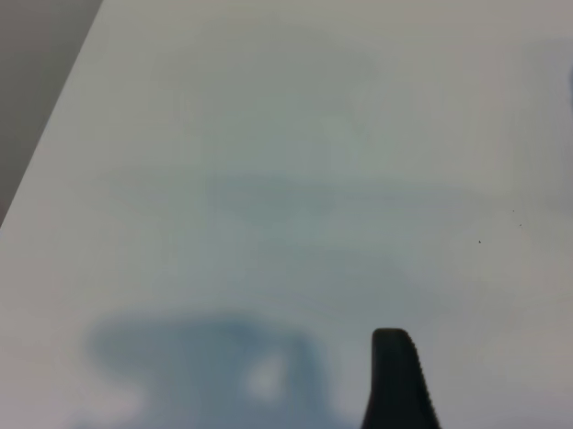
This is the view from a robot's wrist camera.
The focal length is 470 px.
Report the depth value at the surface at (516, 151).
about 27.6 centimeters
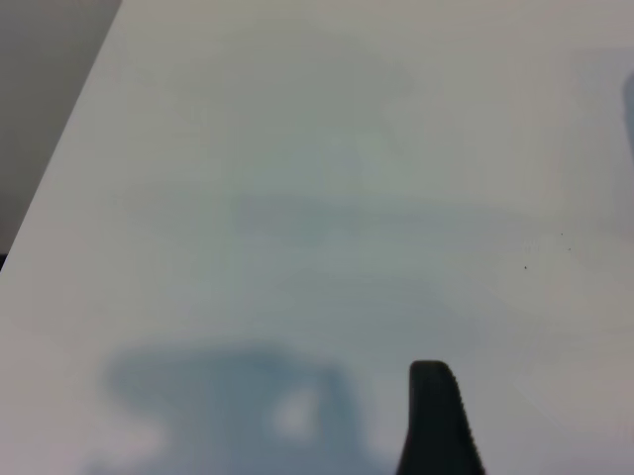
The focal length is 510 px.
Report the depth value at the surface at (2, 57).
about 49.6 centimeters
